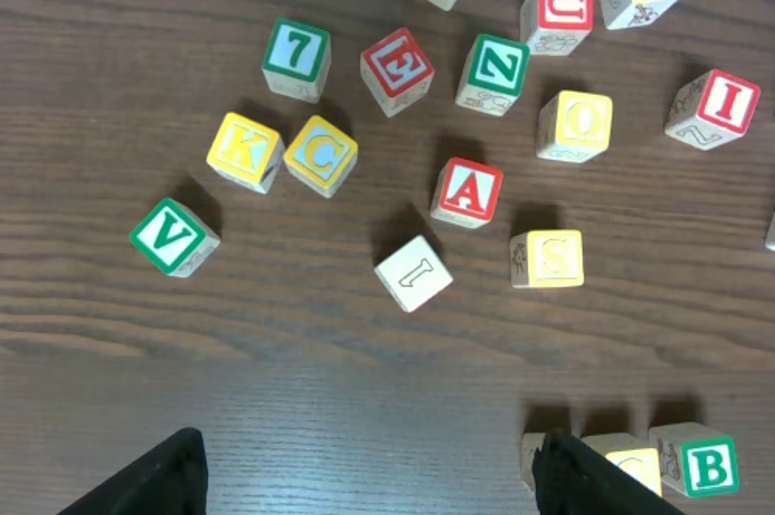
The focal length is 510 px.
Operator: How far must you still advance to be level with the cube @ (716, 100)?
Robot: 0.219 m or so.
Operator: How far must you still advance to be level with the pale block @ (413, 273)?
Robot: 0.169 m or so.
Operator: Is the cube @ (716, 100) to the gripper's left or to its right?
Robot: Should be right.
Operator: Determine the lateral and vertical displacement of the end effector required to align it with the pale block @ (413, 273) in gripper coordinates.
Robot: Move the gripper 0.025 m to the right and 0.042 m down.
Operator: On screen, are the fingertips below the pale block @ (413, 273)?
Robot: Yes.
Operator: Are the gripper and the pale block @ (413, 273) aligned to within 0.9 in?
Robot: No.
